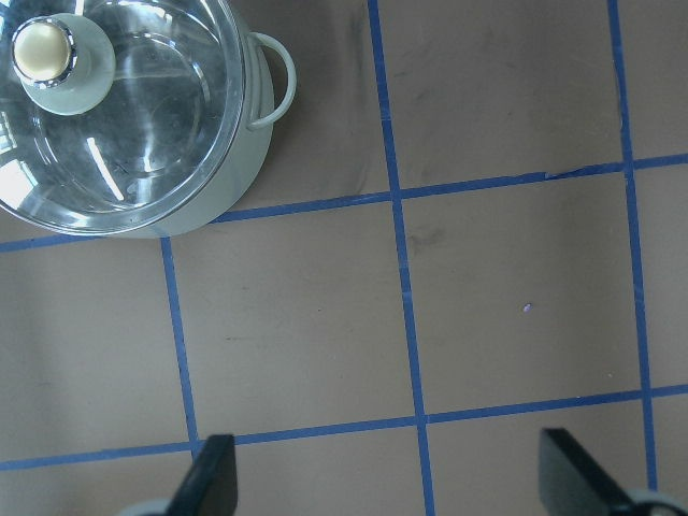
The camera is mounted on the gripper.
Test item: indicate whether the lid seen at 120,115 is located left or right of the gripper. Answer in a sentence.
The side of the gripper that the lid seen at 120,115 is on is the left.
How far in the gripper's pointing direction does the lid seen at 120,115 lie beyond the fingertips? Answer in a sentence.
Depth-wise, along the approach, the lid seen at 120,115 lies in front of the fingers by 27.8 centimetres.
